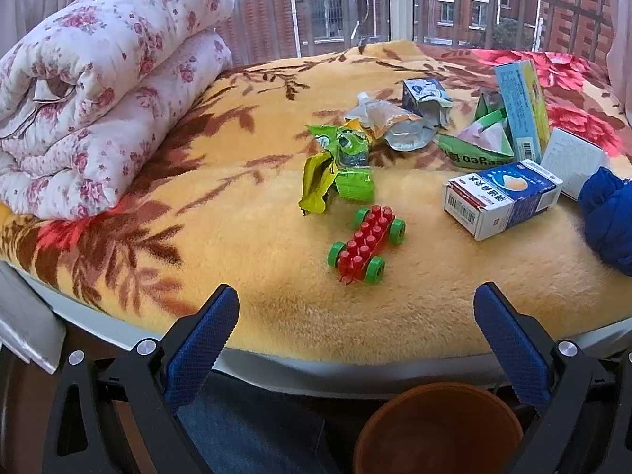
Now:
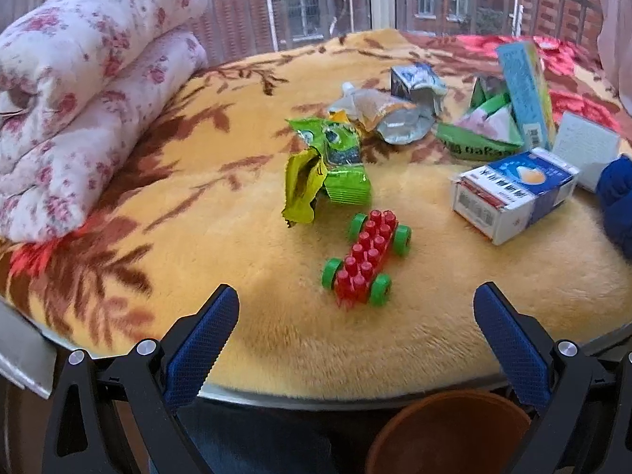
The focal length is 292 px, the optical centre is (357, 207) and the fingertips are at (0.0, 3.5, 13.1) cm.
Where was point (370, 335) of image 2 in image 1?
[364, 307]
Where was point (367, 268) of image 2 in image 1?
[365, 250]
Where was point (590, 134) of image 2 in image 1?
[577, 149]
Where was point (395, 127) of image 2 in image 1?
[400, 136]
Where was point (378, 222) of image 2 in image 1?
[377, 215]
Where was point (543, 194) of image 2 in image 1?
[522, 199]
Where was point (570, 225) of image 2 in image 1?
[550, 229]
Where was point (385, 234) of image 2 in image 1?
[382, 225]
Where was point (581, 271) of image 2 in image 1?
[556, 270]
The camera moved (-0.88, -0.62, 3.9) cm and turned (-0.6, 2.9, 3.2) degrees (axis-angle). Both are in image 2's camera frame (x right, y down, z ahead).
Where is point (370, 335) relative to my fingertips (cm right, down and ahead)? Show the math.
Same point in image 1: (364, 307)
Lens distortion: too large to triangulate
Depth by eye ~ 15.7 cm
Right of the camera ~ 0.8 cm
Down from the camera ~ 7.4 cm
Offset = (right, down, depth) - fingertips = (0.8, 7.4, 15.7) - (0.0, 3.5, 13.1) = (0.8, 3.9, 2.6) cm
If I closed now, would that point be between the fingertips? no
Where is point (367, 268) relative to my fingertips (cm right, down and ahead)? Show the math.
Same point in image 1: (365, 250)
Lens distortion: small
With the camera's turn undone = (365, 250) rotated by (0.6, -2.9, -3.2) degrees = (353, 247)
Shift in y = 247 - 268 = -21 px
Pixels from centre = 247 - 207 = 40 px
Depth = (focal length * move down - pixels from centre * move ahead) / shift = (292 * (-0.62) - 40 * 3.9) / (-21) = (-181.04 - 156) / (-21) = -337.04 / (-21) = 16.0 cm
Right of the camera = (x - centre x) * depth / focal length = (367 - 357) * 16.0 / 292 = 0.5 cm
Down from the camera = (y - centre y) * depth / focal length = (268 - 207) * 16.0 / 292 = 3.3 cm
Offset = (right, down, depth) - fingertips = (0.5, 3.3, 16.0) - (0.0, 3.5, 13.1) = (0.5, -0.2, 2.9) cm
If I closed now, would that point be between the fingertips? no
